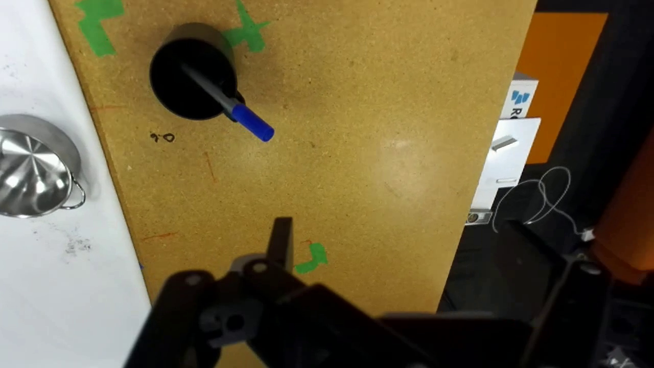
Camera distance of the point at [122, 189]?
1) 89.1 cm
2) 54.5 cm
2
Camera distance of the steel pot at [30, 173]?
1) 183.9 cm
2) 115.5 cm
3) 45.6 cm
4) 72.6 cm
3
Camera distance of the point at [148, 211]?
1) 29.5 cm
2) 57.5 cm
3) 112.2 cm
2
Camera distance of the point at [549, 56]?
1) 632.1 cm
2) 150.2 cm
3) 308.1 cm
2
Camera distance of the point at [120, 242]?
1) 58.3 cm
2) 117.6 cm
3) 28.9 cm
1
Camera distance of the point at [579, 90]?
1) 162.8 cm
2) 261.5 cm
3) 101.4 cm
1
